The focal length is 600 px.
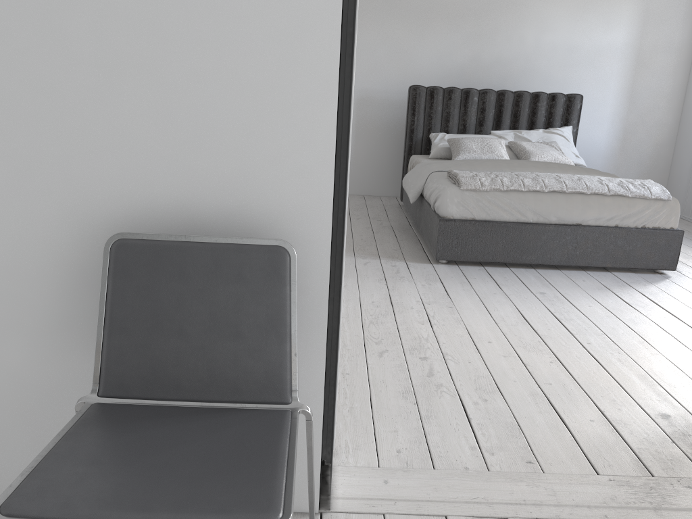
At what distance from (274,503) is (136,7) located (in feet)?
3.41

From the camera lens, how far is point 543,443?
2.03 metres

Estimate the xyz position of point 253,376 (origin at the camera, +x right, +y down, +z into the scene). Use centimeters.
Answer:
(-20, 26, 132)

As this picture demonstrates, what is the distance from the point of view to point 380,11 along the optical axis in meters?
5.94

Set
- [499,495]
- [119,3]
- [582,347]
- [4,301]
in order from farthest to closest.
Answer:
[582,347], [499,495], [4,301], [119,3]

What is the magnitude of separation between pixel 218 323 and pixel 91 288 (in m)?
0.37

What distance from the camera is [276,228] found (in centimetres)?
142

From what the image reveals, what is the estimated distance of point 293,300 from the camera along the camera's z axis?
4.35 feet

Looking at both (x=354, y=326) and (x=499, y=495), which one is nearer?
(x=499, y=495)

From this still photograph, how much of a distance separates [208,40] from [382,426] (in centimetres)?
138

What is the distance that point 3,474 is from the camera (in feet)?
5.24

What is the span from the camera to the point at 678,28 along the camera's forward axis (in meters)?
6.04

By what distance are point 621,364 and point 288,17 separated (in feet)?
7.12

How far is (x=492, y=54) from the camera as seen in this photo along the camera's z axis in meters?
6.08

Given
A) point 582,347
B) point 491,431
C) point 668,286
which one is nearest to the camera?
point 491,431

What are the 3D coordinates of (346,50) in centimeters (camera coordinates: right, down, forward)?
(0, -53, 152)

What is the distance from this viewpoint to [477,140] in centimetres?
524

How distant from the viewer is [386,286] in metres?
3.53

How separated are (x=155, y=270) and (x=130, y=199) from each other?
0.21 metres

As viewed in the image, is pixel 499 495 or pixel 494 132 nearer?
pixel 499 495

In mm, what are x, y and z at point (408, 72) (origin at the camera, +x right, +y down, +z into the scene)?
(637, -1884, 6111)

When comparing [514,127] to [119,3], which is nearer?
[119,3]

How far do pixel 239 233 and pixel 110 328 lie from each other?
1.17ft
